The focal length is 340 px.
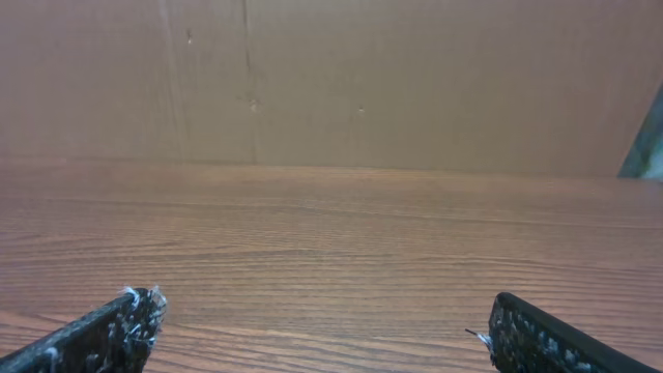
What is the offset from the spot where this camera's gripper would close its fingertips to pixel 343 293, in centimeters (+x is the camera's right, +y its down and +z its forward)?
(1.5, 7.6, 24.8)

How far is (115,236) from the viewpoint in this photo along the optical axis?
1.403 feet

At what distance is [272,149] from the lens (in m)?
0.628

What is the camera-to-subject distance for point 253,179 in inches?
22.83

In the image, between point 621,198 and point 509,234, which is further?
point 621,198

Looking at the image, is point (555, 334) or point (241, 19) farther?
point (241, 19)

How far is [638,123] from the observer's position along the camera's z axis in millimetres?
555

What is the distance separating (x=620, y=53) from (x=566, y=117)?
0.369 ft

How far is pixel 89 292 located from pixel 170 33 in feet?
1.380

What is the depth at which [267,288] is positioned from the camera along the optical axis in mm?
348

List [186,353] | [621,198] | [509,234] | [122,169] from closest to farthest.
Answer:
[186,353] → [509,234] → [621,198] → [122,169]

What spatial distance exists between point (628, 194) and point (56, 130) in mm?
1027

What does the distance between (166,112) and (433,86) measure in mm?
476

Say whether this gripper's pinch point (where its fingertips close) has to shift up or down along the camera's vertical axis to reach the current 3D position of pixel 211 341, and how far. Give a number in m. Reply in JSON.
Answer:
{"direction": "down", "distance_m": 0.101}

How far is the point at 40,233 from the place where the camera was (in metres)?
0.434

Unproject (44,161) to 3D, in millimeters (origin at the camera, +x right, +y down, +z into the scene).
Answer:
(-558, -47, 652)

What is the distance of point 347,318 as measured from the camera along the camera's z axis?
31.4 centimetres

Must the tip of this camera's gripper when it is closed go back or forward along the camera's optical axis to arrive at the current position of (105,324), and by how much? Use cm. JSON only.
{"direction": "back", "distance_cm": 2.3}

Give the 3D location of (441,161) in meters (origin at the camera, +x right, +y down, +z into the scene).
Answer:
(0.206, -0.043, 0.612)

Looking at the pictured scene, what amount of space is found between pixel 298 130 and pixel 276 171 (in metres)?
0.086

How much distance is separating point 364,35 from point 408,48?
0.074 meters

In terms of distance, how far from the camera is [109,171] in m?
0.608

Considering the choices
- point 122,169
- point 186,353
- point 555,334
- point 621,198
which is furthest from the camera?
point 122,169

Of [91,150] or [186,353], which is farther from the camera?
[91,150]

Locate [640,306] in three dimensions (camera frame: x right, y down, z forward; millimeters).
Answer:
(308, 120, 330)

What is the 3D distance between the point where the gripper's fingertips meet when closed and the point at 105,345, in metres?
0.053

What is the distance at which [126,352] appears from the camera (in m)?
0.078
